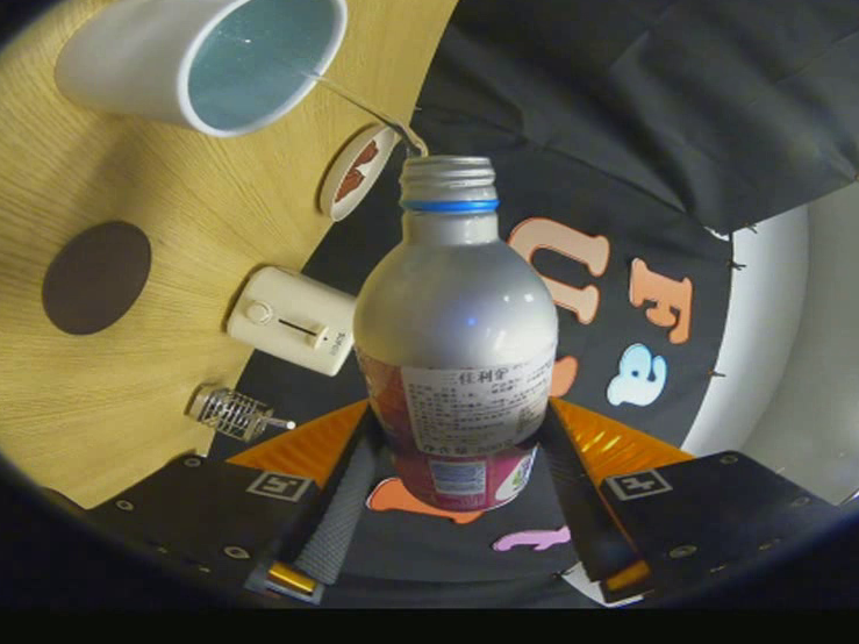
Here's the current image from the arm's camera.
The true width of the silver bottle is 5.9cm.
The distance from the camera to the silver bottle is 9.6cm.
